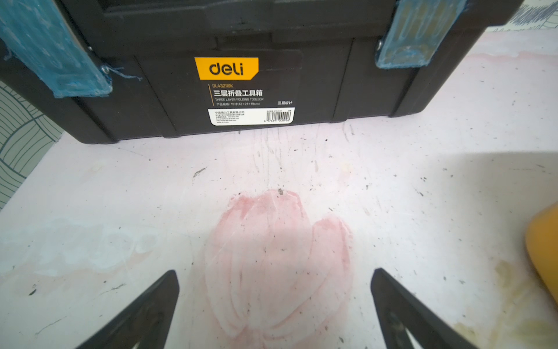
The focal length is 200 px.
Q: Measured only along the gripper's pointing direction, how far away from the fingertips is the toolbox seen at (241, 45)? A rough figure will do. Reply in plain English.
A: Approximately 106mm.
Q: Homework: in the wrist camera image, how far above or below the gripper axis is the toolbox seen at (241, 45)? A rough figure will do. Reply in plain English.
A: Nudge it 100mm up.
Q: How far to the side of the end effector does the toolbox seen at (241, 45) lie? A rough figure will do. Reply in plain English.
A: About 25mm to the left, I think.
